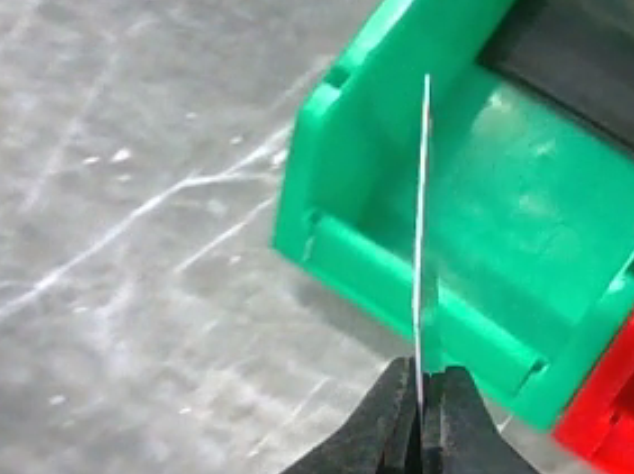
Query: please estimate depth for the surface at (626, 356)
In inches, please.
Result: About 9.9 inches
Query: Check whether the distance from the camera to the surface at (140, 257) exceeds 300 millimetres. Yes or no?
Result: Yes
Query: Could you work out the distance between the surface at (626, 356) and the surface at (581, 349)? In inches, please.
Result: About 0.6 inches
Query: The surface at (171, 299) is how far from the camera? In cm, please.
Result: About 36.7 centimetres
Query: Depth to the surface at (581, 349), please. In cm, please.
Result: About 26.2 centimetres
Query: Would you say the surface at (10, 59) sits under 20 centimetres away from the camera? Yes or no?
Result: No
